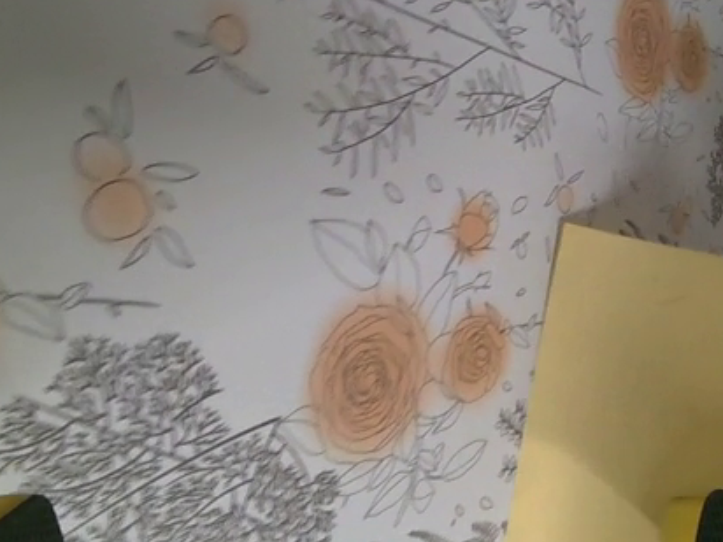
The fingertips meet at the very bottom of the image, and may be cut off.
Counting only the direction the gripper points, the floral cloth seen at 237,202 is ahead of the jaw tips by 2.6 in.
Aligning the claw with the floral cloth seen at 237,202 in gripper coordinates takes 1.1 in to the left and 0.9 in up.
